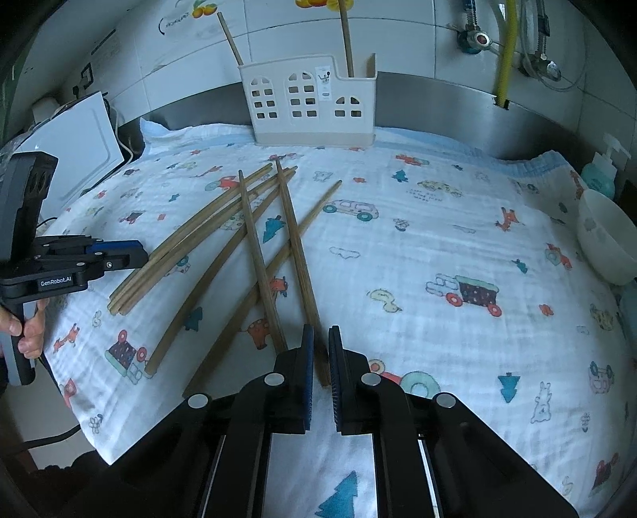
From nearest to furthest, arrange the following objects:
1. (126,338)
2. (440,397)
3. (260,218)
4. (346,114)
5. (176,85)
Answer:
1. (440,397)
2. (126,338)
3. (260,218)
4. (346,114)
5. (176,85)

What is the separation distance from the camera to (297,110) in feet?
0.95

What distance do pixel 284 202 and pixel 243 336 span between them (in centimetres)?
13.2

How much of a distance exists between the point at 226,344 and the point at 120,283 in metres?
0.14

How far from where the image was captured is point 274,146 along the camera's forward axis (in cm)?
34.4

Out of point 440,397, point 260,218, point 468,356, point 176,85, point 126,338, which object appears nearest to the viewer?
point 440,397

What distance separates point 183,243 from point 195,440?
0.18 m

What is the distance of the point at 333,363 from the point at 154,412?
11.3cm

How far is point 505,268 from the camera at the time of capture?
5.99 inches

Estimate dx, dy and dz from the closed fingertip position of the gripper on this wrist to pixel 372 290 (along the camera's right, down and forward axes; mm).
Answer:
(33, -24, 23)

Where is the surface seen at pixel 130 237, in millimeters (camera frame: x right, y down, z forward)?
(-218, -39, 222)

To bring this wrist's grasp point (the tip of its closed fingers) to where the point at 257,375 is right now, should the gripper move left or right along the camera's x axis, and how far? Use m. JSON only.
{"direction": "left", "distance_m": 0.034}

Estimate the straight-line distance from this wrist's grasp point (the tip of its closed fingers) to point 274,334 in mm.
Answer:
27

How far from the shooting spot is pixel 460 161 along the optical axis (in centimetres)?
28.5

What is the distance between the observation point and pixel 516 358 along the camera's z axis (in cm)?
10.7

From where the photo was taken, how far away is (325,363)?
0.12 m

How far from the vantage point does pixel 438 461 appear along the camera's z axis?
46 mm

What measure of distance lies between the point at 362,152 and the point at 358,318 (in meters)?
0.25

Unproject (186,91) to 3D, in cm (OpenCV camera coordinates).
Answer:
(-29.7, -40.8, 38.4)

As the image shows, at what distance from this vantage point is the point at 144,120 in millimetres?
395

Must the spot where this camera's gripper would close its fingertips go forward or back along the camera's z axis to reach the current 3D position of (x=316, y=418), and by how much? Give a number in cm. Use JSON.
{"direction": "back", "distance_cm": 2.6}

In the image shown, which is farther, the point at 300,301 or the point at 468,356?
the point at 300,301

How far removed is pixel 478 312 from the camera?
132 millimetres

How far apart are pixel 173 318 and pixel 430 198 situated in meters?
0.25

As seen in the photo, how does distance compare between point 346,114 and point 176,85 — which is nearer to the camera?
point 346,114

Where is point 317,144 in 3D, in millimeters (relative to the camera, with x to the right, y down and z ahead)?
(-1, -184, 326)

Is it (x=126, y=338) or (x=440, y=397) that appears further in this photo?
(x=126, y=338)
